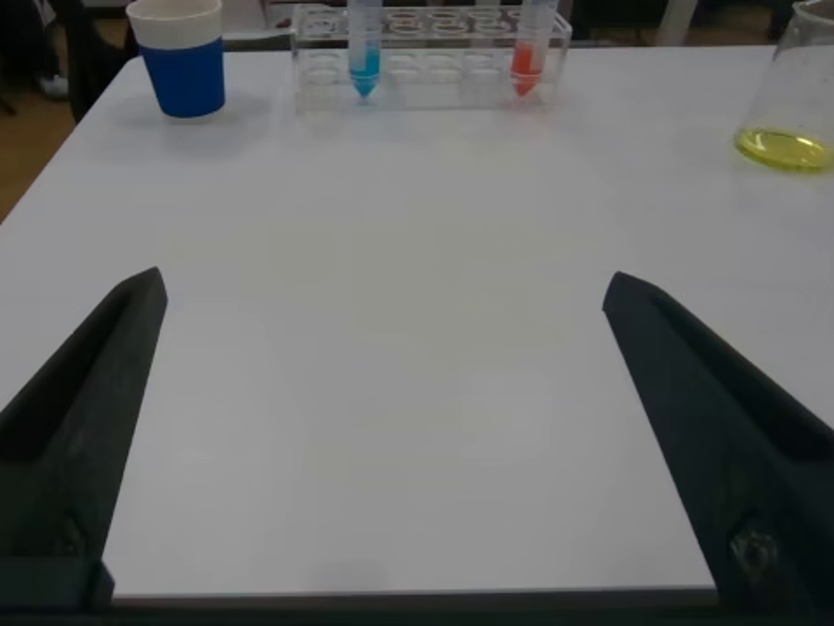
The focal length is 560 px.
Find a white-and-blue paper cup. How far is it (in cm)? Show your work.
Pixel: (179, 32)
Edges: (144, 59), (221, 57)
Apparent size = sqrt((221 - 144)**2 + (59 - 57)**2) = 77 px
Real size ~ 6.2 cm
Depth = focal length * real size / apparent size = 560 * 6.2 / 77 = 45.1 cm
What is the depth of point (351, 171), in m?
0.441
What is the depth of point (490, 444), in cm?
25.9
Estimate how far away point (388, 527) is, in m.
0.231
